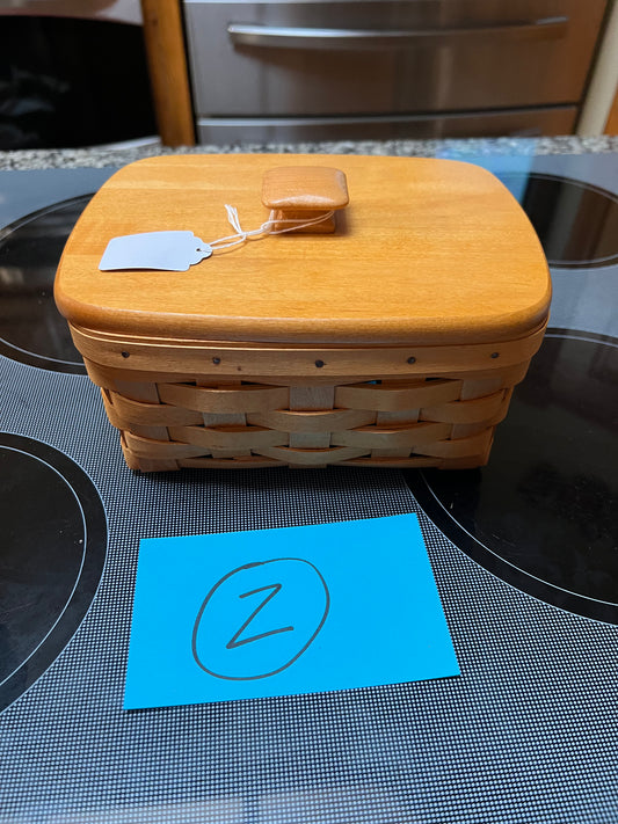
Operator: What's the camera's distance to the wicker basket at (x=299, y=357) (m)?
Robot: 0.37
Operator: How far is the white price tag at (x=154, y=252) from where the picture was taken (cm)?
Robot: 39
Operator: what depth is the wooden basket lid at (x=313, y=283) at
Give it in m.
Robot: 0.38
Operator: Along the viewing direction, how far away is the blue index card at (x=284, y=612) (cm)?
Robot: 38
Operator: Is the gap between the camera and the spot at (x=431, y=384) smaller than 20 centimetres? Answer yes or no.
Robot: No
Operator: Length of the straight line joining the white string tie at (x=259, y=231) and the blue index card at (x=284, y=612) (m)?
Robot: 0.17
